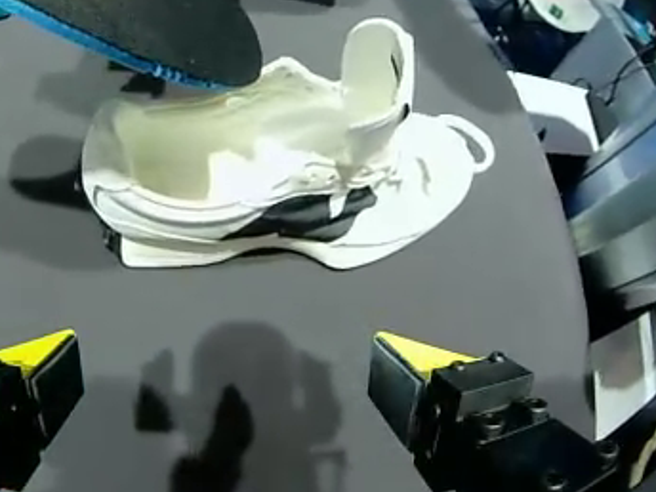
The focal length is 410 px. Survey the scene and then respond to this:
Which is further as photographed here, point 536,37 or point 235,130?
point 536,37

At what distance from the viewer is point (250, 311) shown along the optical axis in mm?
280

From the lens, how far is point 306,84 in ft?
0.722

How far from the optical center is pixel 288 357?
0.279 m

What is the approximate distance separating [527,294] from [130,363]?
13.68 inches

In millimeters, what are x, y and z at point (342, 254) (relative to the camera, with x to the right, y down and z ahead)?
(10, 6, 295)

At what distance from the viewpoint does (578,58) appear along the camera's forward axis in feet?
3.263

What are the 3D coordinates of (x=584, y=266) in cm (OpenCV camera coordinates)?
(51.1, 5.6, 68.0)

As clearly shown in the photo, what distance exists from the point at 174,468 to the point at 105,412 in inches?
2.36

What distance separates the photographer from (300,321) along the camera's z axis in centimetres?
28.9

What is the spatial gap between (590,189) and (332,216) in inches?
27.01

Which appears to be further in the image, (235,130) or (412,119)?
(412,119)

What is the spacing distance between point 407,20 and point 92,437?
532mm

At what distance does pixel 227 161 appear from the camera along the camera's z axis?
264 millimetres

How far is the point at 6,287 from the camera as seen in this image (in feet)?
0.737

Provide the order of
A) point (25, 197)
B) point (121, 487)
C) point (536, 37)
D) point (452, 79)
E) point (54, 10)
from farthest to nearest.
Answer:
point (536, 37) → point (452, 79) → point (25, 197) → point (121, 487) → point (54, 10)

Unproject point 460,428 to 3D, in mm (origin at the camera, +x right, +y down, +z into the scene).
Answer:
(29, 38, 75)

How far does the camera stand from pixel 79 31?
88 mm

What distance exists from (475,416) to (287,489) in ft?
0.747

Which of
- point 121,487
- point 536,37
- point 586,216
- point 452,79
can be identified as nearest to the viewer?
point 121,487

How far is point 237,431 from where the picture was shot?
252mm

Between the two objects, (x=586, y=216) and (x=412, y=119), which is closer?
(x=412, y=119)

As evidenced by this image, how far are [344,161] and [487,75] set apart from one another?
0.347m
